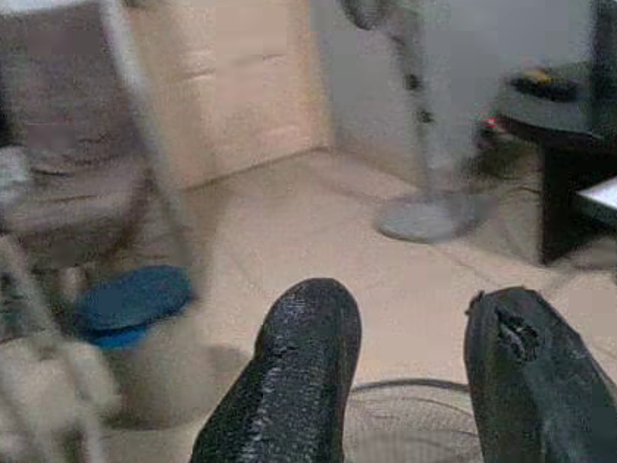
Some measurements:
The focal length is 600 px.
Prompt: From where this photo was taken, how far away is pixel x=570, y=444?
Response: Measured from the camera, pixel x=570, y=444 is 5.9 cm away.

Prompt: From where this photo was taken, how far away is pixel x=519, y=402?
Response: Measured from the camera, pixel x=519, y=402 is 6.9 cm away.

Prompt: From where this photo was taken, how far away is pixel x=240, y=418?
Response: Measured from the camera, pixel x=240, y=418 is 6.5 cm away.

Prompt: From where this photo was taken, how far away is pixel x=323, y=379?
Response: Measured from the camera, pixel x=323, y=379 is 6.8 cm away.

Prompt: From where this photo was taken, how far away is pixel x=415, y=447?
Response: Measured from the camera, pixel x=415, y=447 is 59.0 cm away.

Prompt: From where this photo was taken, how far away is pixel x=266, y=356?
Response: Measured from the camera, pixel x=266, y=356 is 7.4 cm away.

